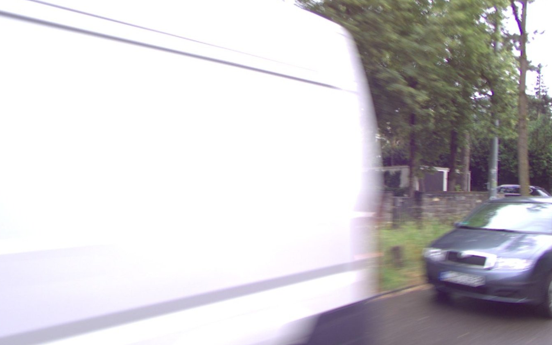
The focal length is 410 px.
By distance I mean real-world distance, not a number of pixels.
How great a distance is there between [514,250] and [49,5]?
5.27m

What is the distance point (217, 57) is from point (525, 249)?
481 centimetres

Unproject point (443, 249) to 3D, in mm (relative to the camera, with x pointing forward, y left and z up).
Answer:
(5667, -2357, -1047)

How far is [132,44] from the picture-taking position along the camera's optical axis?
1.44m

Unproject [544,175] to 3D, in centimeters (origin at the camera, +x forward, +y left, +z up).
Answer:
(2571, -1705, -21)

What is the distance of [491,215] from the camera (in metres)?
7.05

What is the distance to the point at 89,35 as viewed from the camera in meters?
1.36

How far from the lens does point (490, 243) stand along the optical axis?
516 cm

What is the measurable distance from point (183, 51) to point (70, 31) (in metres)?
0.39

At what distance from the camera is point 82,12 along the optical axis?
1.44 metres

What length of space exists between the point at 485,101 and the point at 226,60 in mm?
16614

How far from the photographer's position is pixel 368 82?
7.83ft

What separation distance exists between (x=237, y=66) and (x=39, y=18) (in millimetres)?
683

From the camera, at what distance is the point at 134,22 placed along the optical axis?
4.66ft

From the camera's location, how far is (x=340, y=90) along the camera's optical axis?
7.09 feet

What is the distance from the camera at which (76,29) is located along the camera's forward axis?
1.41 meters

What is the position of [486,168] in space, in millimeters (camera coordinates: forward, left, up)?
(26890, -13923, 253)
